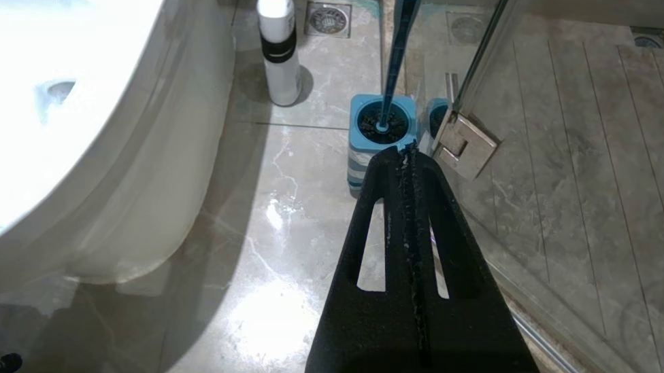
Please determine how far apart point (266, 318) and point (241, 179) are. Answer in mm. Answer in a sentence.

The real-world distance between point (266, 318) and point (241, 179) is approximately 245 millimetres.

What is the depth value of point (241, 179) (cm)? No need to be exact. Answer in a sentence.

The estimated depth of point (241, 179) from the camera is 78 centimetres.

